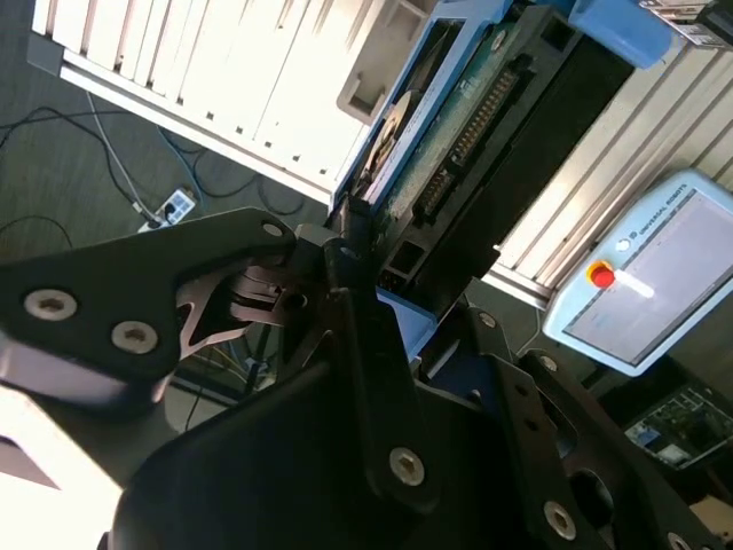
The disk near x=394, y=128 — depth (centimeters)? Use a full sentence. The distance between the lens and the disk near x=394, y=128 is 18 cm.
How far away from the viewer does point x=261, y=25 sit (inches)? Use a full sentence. The camera sees point x=261, y=25 at a depth of 21 in.
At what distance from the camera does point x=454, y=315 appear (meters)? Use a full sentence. The estimated depth of point x=454, y=315 from the camera is 0.13 m.
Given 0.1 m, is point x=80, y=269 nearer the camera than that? yes
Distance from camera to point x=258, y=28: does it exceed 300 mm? yes
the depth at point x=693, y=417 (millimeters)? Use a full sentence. The depth of point x=693, y=417 is 1852 mm.
